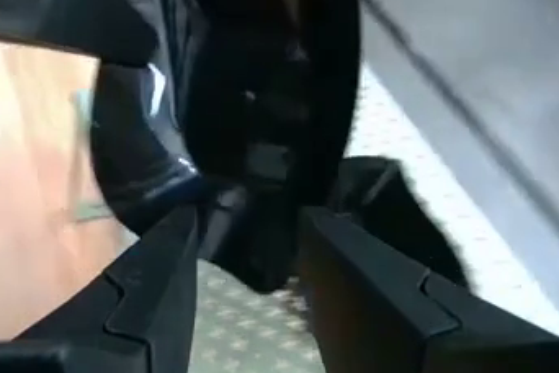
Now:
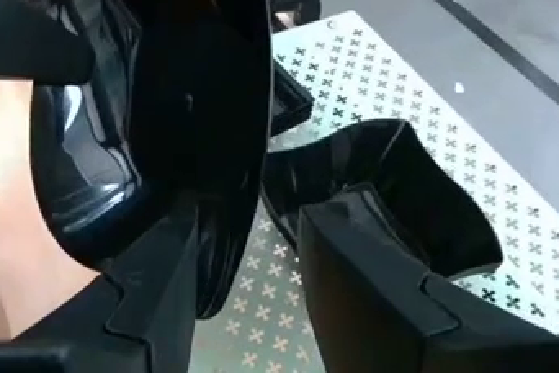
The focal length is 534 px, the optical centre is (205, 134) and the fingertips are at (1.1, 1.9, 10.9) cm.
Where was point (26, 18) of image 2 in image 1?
out of view
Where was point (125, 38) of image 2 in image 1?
[189, 32]
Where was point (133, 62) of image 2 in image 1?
[194, 56]
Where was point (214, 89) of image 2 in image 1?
[277, 90]
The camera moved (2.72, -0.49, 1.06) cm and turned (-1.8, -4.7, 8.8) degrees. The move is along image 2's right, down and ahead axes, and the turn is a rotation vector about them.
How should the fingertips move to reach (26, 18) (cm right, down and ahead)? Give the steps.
Same point in image 1: out of view, so can't triangulate
Depth by eye ≈ 14.9 cm
Right of the camera = (x - centre x) · depth / focal length = (26 - 205) · 14.9 / 534 = -5.0 cm
Down from the camera = (y - centre y) · depth / focal length = (18 - 134) · 14.9 / 534 = -3.2 cm
From the fingertips = (right, down, depth) - fingertips = (-5.0, -3.2, 14.9) - (1.1, 1.9, 10.9) = (-6.1, -5.1, 4.0) cm
If I closed now, would that point be between the fingertips? no
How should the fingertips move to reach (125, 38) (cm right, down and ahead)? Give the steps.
Same point in image 1: (189, 32)
Lens distortion: small
With the camera's turn undone = (189, 32) rotated by (1.8, 4.7, -8.8) degrees = (216, 15)
Shift in x = 216 - 125 = 91 px
Pixels from centre = 216 - 205 = 11 px
Depth = (focal length · move right - pixels from centre · move ahead) / shift = (534 · 2.72 - 11 · 1.06) / 91 = (1452.48 - 11.66) / 91 = 1440.82 / 91 = 15.8 cm
Right of the camera = (x - centre x) · depth / focal length = (125 - 205) · 15.8 / 534 = -2.4 cm
Down from the camera = (y - centre y) · depth / focal length = (38 - 134) · 15.8 / 534 = -2.8 cm
From the fingertips = (right, down, depth) - fingertips = (-2.4, -2.8, 15.8) - (1.1, 1.9, 10.9) = (-3.5, -4.7, 4.9) cm
If I closed now, would that point be between the fingertips? no
